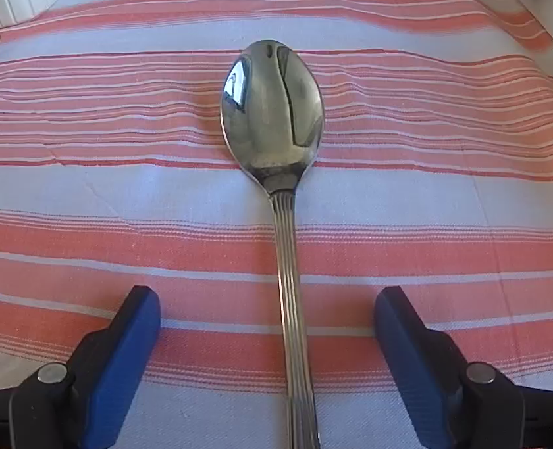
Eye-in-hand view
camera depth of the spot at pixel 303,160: 0.144 meters
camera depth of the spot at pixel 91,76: 0.186 meters
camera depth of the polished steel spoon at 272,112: 0.146 meters
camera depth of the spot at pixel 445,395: 0.071 meters
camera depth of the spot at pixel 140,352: 0.099 meters
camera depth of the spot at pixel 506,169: 0.154 meters
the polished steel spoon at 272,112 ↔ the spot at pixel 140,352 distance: 0.096 meters
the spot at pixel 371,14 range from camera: 0.219 meters
